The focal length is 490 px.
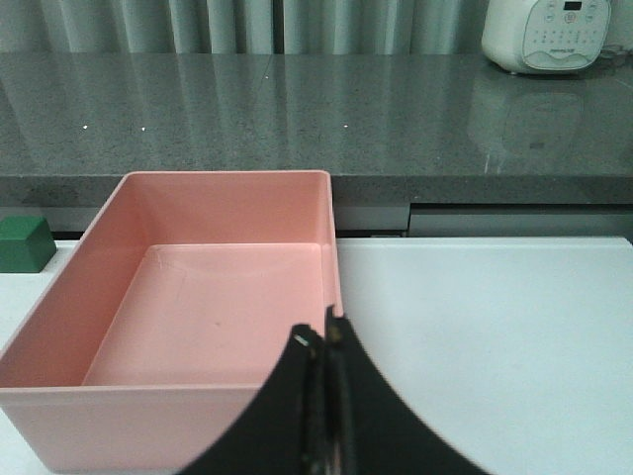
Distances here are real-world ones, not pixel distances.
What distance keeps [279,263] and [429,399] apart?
0.239 meters

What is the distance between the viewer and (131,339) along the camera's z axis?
48.1 centimetres

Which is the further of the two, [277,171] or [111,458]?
[277,171]

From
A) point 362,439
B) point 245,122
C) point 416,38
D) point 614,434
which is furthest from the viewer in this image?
point 416,38

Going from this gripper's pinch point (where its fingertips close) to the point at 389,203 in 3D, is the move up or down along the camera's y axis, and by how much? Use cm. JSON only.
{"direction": "up", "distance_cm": 6.1}

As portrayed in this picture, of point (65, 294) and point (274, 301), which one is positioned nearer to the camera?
point (65, 294)

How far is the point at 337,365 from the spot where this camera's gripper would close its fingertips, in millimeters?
26

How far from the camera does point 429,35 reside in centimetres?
111.1

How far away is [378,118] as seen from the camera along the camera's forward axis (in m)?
0.760

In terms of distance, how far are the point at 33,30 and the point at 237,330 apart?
3.326 ft

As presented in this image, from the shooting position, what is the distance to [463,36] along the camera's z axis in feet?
3.630

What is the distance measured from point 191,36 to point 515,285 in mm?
914

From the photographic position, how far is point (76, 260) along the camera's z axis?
44.0 cm

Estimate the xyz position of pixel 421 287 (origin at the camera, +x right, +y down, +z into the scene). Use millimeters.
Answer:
(123, 70, 553)

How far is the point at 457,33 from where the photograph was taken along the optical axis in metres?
1.096

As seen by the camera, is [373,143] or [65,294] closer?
[65,294]

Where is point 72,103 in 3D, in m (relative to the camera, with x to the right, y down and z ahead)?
(-0.394, -0.200, 0.804)

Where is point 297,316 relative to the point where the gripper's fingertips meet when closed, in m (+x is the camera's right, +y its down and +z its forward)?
(-0.020, 0.063, 0.395)

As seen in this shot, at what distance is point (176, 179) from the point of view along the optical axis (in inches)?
22.47

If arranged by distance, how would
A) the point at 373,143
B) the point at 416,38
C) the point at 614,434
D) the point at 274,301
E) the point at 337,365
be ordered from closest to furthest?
1. the point at 337,365
2. the point at 614,434
3. the point at 274,301
4. the point at 373,143
5. the point at 416,38

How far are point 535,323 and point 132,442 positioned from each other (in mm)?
394

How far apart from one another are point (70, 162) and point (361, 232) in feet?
1.248

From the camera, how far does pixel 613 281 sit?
1.850 ft

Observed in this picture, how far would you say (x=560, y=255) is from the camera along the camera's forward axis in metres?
0.605

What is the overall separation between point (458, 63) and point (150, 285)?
2.609 ft

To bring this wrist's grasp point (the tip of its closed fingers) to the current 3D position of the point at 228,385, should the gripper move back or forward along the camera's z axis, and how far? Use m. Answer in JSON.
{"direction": "forward", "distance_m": 0.200}

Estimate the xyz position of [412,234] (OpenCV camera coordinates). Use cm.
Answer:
(13.3, 1.1, 65.0)
